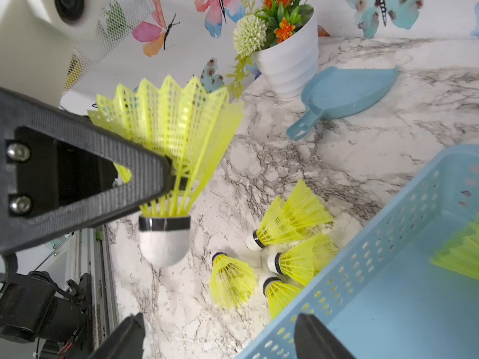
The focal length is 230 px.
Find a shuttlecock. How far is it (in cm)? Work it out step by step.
Location: (233, 275)
Edges: (231, 308), (235, 258)
Size in the image = sqrt((235 - 231)^2 + (308 - 258)^2) = 50 px
Physical size: about 6.9 cm
Depth = focal length * physical size / size in the image = 230 * 6.9 / 50 = 31.7 cm
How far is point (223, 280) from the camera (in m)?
0.310
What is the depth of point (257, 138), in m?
0.482
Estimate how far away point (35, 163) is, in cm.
9.2
